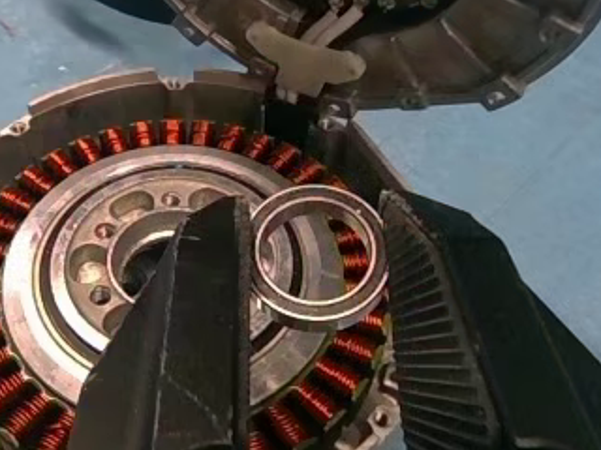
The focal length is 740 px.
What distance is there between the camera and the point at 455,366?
0.07m

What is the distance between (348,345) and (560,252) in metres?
0.10

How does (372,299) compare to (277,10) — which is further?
(277,10)

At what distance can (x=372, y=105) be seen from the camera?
6.10 inches

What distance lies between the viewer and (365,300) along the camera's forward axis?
104 millimetres

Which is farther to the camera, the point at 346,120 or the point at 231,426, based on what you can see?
the point at 346,120

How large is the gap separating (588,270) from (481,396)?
5.64 inches

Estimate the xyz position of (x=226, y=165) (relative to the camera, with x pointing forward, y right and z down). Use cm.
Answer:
(15.3, -1.5, -1.2)

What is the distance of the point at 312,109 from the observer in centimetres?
16.0

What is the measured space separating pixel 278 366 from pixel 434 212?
0.05 metres

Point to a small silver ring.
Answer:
[318,310]

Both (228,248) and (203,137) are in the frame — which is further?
(203,137)

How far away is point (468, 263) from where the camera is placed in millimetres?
81

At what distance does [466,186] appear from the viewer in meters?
0.21

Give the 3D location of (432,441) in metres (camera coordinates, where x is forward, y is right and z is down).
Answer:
(0.080, 0.013, 0.022)

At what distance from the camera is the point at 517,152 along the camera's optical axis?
0.22 metres

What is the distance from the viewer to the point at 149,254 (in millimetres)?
145

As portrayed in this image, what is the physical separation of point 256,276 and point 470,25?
64 mm
